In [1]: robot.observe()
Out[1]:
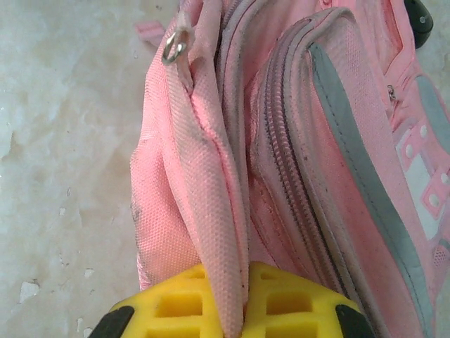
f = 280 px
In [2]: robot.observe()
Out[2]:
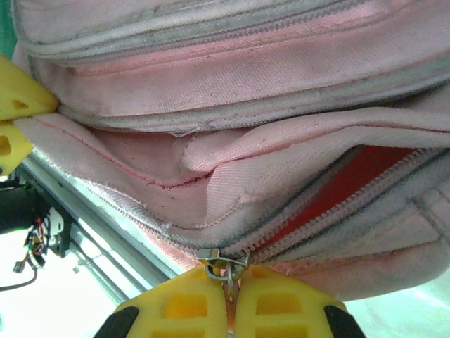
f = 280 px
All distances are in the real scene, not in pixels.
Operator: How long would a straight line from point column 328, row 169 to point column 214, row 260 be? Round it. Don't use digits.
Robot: Two inches
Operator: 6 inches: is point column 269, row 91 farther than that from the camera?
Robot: No
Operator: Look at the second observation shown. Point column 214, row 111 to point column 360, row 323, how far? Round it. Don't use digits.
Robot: Six inches
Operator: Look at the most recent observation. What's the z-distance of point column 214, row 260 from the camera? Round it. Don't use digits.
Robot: Three inches
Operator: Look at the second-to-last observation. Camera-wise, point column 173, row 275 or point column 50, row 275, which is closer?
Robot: Point column 173, row 275
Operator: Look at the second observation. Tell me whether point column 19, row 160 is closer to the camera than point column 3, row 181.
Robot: Yes
